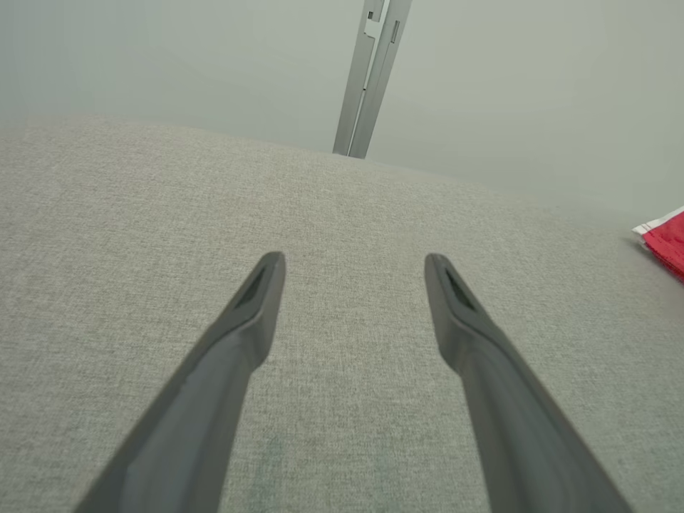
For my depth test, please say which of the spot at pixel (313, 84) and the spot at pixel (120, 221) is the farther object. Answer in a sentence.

The more distant is the spot at pixel (313, 84).

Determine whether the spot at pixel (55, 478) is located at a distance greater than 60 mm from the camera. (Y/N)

Y

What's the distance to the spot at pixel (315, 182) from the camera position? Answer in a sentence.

The camera is 334 mm from the spot at pixel (315, 182).

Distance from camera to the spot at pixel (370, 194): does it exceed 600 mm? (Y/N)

N

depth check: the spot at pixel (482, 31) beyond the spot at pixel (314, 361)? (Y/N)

Y

